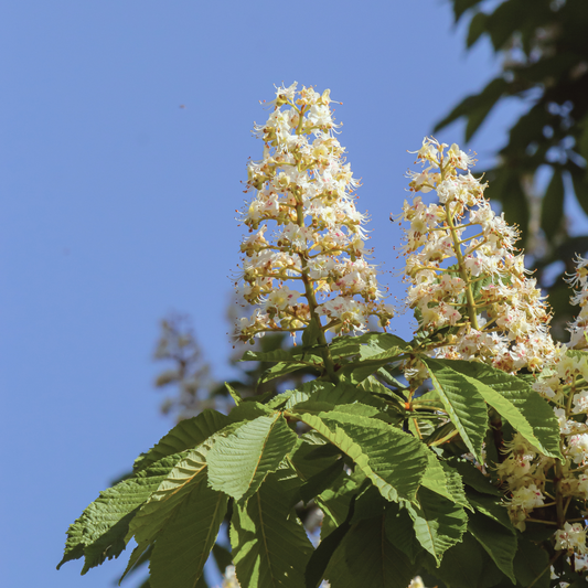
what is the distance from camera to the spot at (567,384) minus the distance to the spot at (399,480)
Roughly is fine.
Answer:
205 millimetres
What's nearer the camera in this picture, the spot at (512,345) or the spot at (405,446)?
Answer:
The spot at (405,446)
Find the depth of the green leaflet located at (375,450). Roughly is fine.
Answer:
829 millimetres
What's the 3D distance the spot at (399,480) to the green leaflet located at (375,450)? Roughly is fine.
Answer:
38 millimetres
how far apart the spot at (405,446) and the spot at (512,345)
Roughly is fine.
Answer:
284 millimetres
